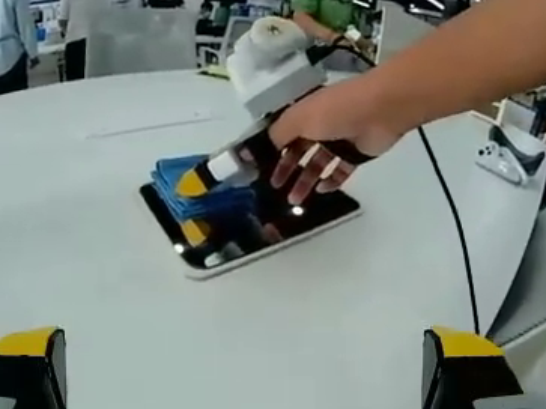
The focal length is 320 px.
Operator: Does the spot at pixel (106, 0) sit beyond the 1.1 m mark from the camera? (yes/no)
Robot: yes
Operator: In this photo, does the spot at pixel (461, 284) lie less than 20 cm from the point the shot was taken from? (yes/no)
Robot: no
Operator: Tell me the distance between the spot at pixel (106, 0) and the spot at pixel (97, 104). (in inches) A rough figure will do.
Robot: 65 in
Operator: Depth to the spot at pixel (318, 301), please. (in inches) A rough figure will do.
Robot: 10 in
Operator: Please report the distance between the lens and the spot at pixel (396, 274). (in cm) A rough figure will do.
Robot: 30 cm
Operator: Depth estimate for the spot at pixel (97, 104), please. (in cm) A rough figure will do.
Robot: 65 cm
